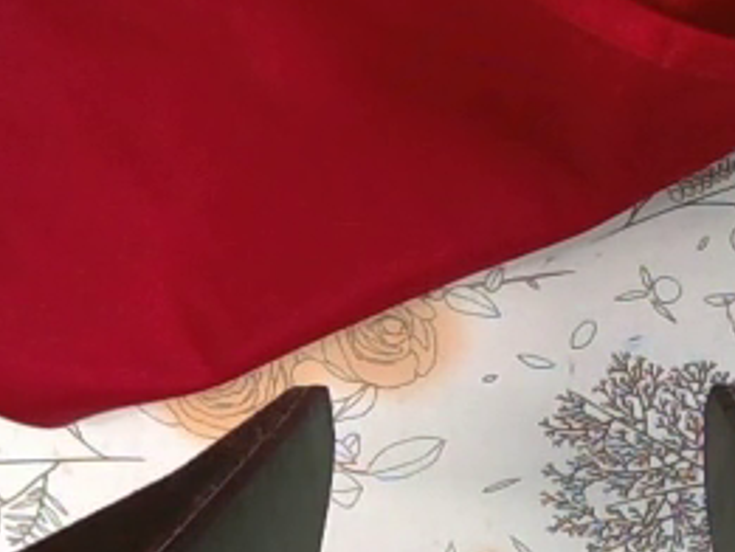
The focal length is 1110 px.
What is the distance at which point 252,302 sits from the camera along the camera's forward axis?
24.6 cm

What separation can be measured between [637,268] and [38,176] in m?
0.129

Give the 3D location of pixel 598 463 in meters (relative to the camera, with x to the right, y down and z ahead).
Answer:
(0.050, 0.040, 0.233)

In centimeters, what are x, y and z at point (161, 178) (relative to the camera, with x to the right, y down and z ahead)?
(-4.2, -2.0, 24.1)

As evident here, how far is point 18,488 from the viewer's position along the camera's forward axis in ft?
0.968

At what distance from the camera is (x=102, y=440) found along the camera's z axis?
0.280m

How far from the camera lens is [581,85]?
20.0cm

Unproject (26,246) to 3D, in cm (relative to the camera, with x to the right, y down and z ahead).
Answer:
(-7.4, -0.6, 25.5)

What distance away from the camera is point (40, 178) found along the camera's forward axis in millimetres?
249

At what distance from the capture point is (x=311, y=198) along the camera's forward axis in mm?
232

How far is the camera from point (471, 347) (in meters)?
0.234

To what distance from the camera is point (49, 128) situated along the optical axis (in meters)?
0.244

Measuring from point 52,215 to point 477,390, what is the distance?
9.9cm

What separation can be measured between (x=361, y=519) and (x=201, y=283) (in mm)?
66

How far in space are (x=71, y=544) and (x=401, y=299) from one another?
14.2 cm

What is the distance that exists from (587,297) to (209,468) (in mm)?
122

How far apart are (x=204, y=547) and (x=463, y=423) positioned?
150 mm

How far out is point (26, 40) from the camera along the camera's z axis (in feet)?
0.784
